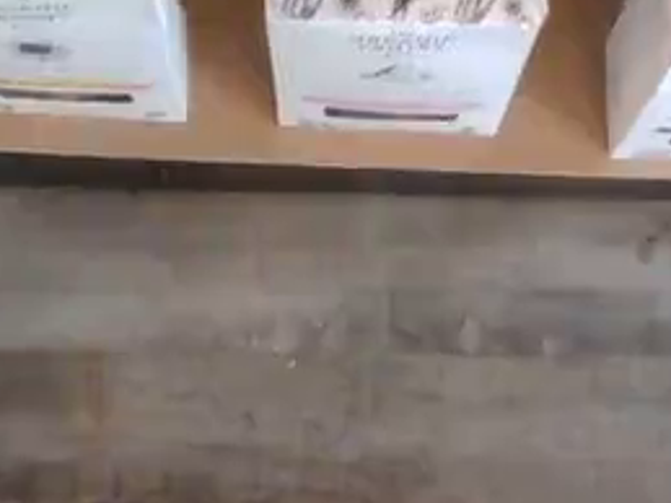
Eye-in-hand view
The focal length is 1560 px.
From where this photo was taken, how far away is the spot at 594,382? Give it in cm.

90.9 cm or so.

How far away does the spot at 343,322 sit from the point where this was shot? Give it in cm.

It's about 91.5 cm away.

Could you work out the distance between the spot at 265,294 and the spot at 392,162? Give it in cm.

approx 11.7 cm

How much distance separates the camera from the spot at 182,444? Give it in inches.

Looks like 35.4 in.

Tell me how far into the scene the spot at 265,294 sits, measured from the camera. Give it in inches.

Looks like 36.1 in.

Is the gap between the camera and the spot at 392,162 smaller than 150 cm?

yes

